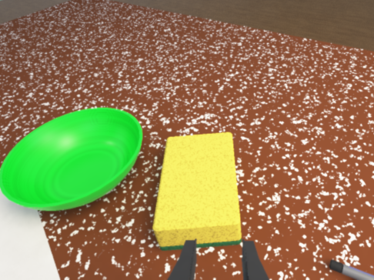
Relative to the end effector, the sponge falls on the left.
The bowl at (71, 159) sits 30 cm from the gripper's fingertips.
To be level with the sponge, the gripper must still advance 14 cm.
